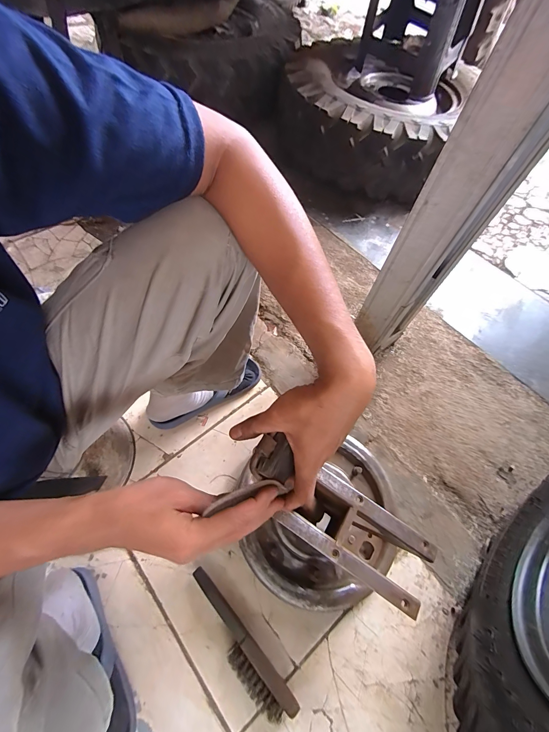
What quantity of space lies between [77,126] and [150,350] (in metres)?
0.196

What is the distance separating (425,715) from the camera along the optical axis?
0.479 m

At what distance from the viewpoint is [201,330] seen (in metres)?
0.321

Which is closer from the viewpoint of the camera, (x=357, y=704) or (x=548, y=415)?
(x=357, y=704)

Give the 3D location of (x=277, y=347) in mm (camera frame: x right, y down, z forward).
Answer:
(2, -48, 758)

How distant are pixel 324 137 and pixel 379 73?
0.513m

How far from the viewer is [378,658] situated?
0.504m

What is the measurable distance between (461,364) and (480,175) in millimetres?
516

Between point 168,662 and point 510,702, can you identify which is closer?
point 510,702

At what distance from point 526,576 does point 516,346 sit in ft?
1.879

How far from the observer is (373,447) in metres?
0.668

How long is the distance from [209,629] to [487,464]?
628 millimetres

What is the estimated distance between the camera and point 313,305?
0.243 metres

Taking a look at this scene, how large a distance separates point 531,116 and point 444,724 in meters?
0.809

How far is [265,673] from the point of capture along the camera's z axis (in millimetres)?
462

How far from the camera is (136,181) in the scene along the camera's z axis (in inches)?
8.63

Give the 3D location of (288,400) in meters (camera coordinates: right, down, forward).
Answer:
(0.010, 0.029, 0.261)

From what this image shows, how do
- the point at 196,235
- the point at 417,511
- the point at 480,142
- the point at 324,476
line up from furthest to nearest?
the point at 417,511
the point at 324,476
the point at 480,142
the point at 196,235

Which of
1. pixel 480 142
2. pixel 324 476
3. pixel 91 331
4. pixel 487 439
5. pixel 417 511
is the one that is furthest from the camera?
pixel 487 439

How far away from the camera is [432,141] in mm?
890

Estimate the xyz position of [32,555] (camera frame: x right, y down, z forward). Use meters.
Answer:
(-0.192, 0.149, 0.231)

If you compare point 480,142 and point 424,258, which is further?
point 424,258

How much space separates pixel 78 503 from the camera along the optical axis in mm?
249
